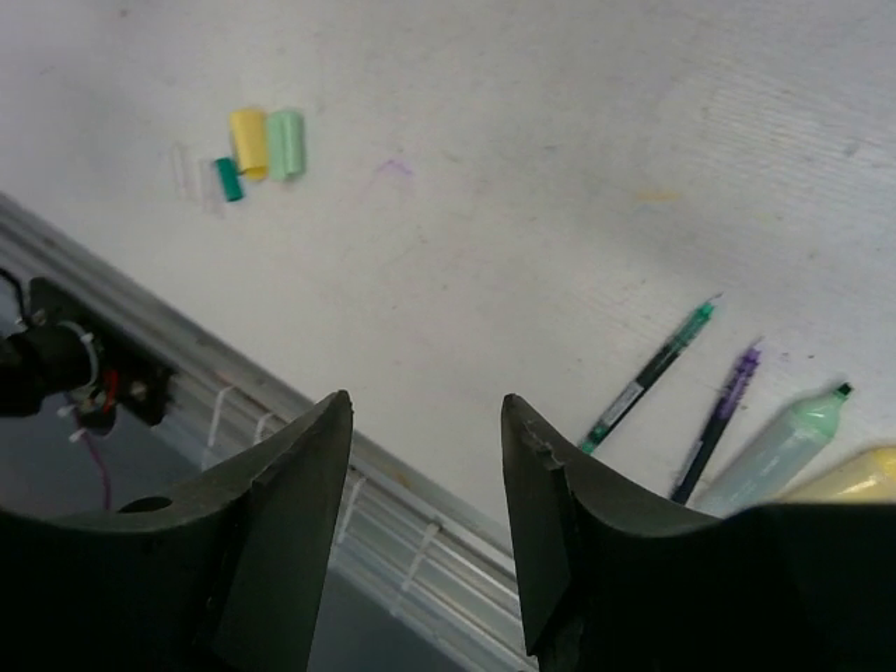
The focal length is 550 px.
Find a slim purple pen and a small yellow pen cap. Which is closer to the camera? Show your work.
Slim purple pen: pixel (723, 412), depth: about 29.0 cm
Small yellow pen cap: pixel (247, 122), depth: about 37.0 cm
Compare the depths: 29.0 < 37.0
Answer: slim purple pen
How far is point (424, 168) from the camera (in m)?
0.339
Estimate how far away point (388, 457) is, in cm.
40.8
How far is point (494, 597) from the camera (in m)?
0.397
